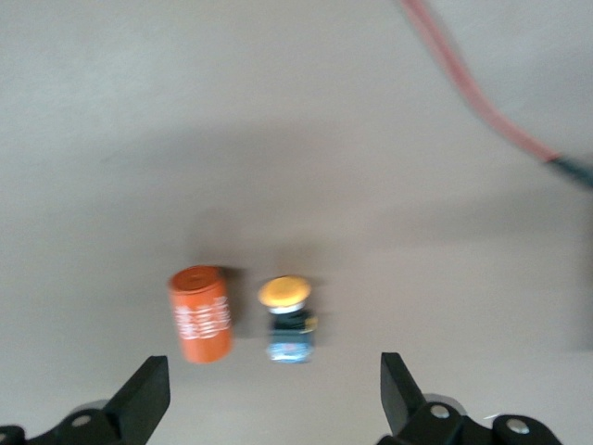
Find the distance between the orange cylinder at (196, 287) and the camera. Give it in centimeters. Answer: Looks like 30.6 cm.
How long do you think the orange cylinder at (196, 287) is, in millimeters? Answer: around 87 mm
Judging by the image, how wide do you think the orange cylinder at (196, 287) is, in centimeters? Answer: I'd say 4.6 cm.
